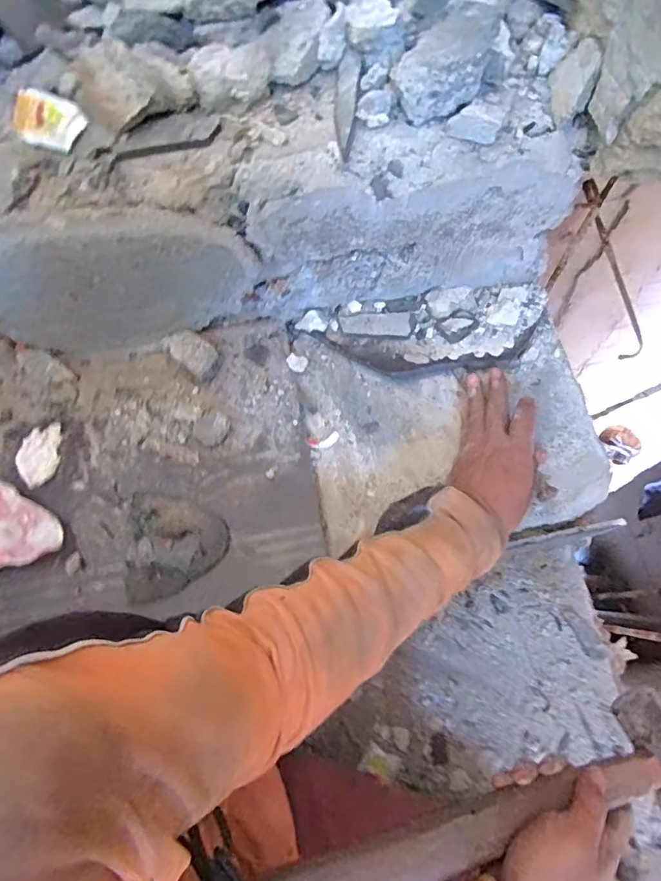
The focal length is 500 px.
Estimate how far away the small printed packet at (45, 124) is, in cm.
39.4
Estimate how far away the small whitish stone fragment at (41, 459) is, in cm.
49.0
